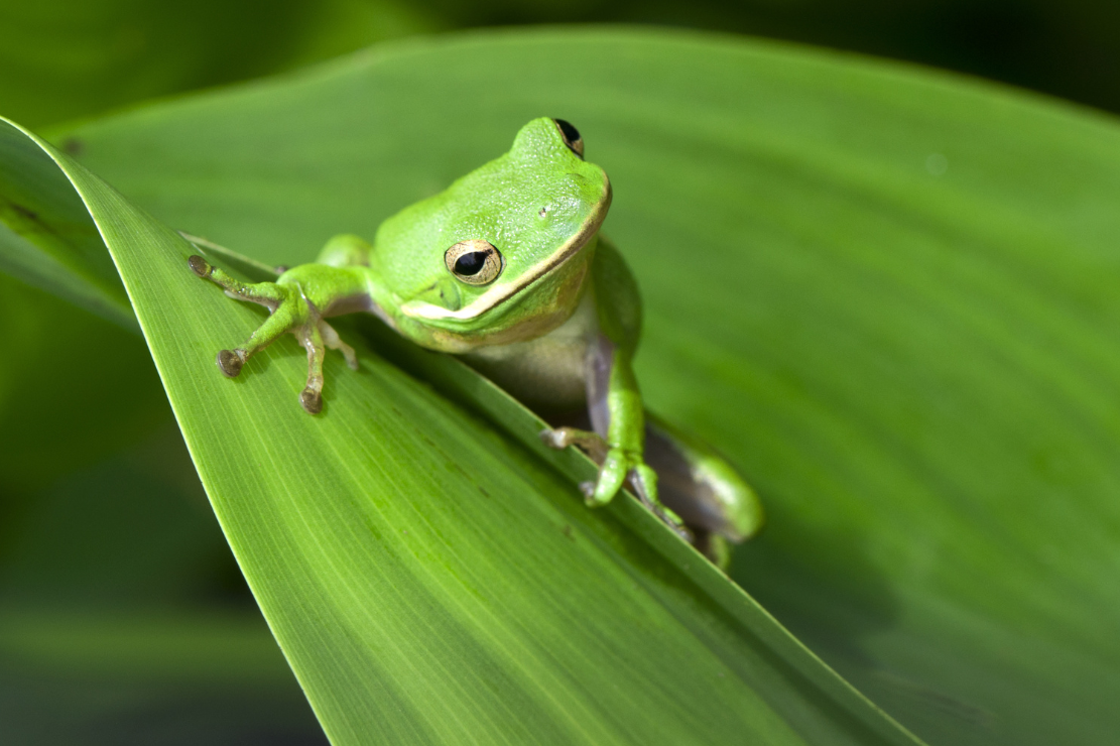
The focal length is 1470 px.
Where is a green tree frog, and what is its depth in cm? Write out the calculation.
Location: (516, 323)
Edges: (191, 260), (761, 514)
Apparent span = √((761 - 191)² + (514 - 260)²) = 624 px
True span ≈ 3.9 cm
Depth = focal length × true span / apparent span = 1470 × 3.9 / 624 = 9.2 cm
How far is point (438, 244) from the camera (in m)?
0.090
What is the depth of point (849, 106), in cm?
10.7
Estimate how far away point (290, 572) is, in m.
0.067
